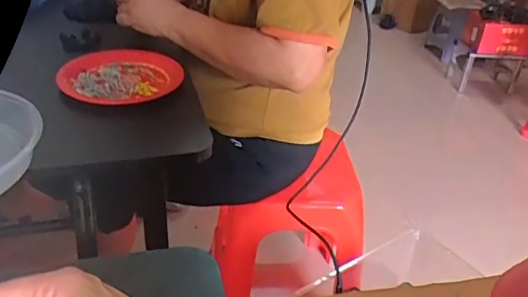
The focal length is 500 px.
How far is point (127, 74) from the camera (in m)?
0.697
